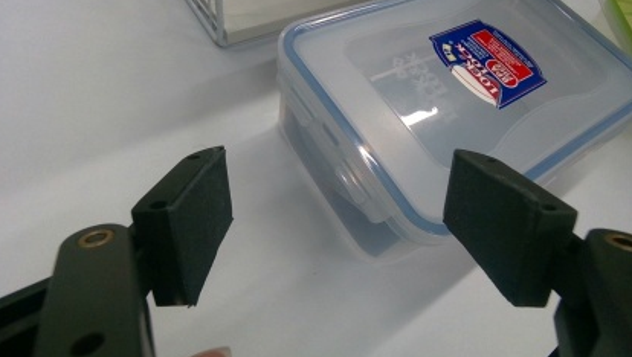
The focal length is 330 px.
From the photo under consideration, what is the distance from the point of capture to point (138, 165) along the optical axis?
18.3 cm

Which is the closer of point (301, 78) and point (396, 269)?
point (301, 78)

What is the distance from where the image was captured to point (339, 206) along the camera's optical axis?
194mm

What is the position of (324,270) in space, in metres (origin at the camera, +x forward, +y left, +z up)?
(0.175, -0.004, -0.049)

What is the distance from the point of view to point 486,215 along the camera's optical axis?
8.8 cm

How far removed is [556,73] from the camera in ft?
0.582

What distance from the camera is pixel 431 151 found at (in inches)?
5.46

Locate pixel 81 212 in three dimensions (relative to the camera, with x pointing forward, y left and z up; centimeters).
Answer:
(16.6, 11.8, -1.7)

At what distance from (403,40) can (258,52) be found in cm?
11.5

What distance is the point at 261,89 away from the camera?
22.5 cm

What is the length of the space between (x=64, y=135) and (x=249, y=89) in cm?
10.9

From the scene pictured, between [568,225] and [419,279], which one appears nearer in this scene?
[568,225]

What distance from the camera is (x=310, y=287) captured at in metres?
0.169

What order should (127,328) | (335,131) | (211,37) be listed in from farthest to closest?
(211,37) → (335,131) → (127,328)

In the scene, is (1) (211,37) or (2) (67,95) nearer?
(2) (67,95)

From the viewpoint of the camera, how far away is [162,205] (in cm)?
7.4

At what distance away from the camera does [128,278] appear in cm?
6.1

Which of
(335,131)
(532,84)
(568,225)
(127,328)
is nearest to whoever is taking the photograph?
(127,328)

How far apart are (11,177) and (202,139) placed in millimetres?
95

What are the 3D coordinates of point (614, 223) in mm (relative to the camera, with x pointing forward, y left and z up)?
(228, -207, -31)

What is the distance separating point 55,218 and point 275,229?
0.109 metres

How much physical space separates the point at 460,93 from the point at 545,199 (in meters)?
0.095

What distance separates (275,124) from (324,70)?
72 mm
